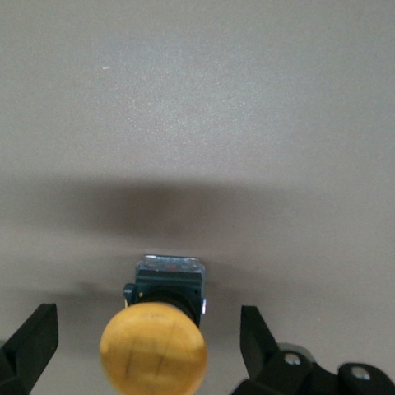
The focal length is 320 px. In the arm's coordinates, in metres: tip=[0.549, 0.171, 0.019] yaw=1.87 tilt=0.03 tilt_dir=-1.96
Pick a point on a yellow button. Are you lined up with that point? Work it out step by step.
Yellow button: pixel (153, 349)
Spot straight below the gripper: (152, 314)
Offset right in the image ≈ 0.005 m
Offset up in the image ≈ 0.013 m (as if seen from straight overhead; perspective puts the point's pixel below the landing spot)
Image right, in the arm's axes = (cos(yaw), sin(yaw)) = (cos(1.87), sin(1.87)) = (-0.295, 0.956)
Image up, in the arm's axes = (-sin(yaw), cos(yaw)) = (-0.956, -0.295)
Move = offset right × image right + offset up × image up = 0.005 × (-0.295, 0.956) + 0.013 × (-0.956, -0.295) = (-0.014, 0.001) m
New position = tip + move = (0.549, 0.171) + (-0.014, 0.001) = (0.535, 0.172) m
Distance to move = √((-0.014)² + 0.001²) = 0.014 m
Lined up (within 0.02 m)? 0.014 < 0.02, so yes
